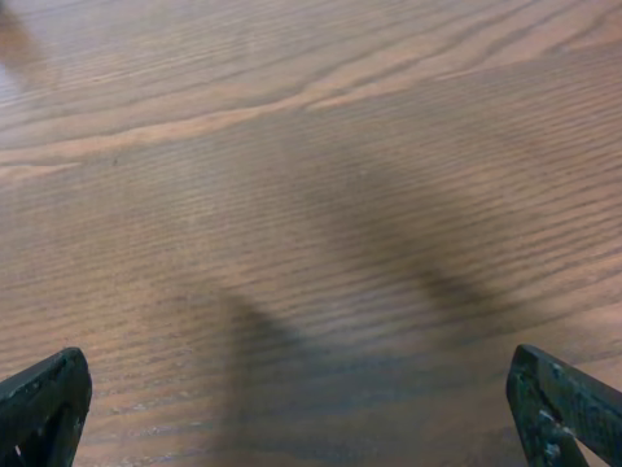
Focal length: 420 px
Measure the spot at 416,206 to the spot at 92,356, straight line. (Unit: centimeters) Digits only.
16.0

Say the depth of the spot at 323,99. (Unit: centimeters) Digits only.
25.1

Say which is nearer to the lens: the spot at 92,356 or the spot at 82,396.
spot at 82,396

How long would a straight line from the spot at 389,173 to the spot at 323,99 be (centimeters)? Digits only.
7.0

Please determine how far apart the spot at 266,51 and the spot at 191,323 are. (Unit: centimeters) Digits only.
19.7

